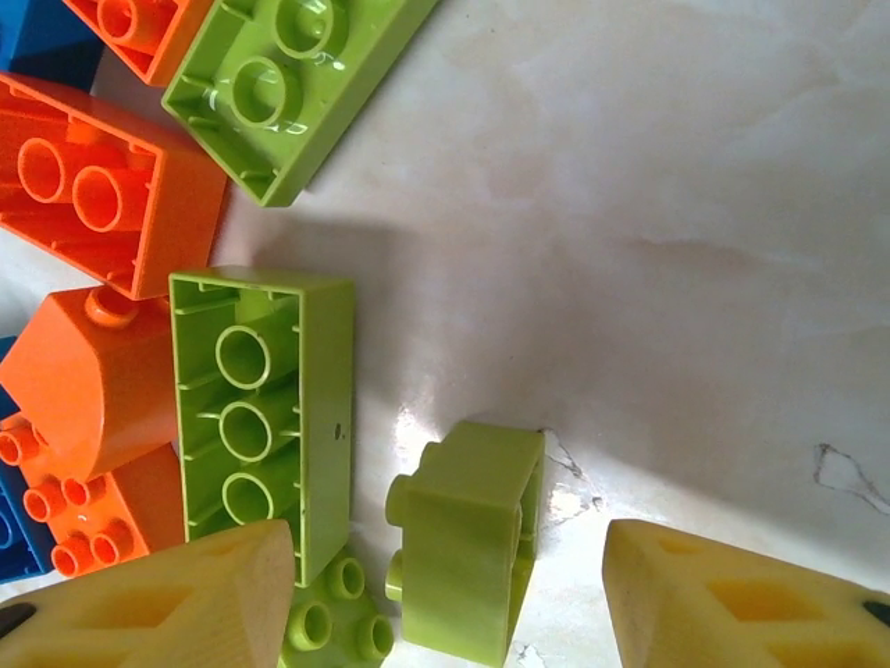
- how far left or right do the fingers have to go to be in line with the small lime green brick @ 466,529
In cm, please.
- 0.3 cm to the right
- How far vertically does the small lime green brick @ 466,529 sit from the gripper's forward line, in the gripper's own frame (cm)?
- 0.6 cm up
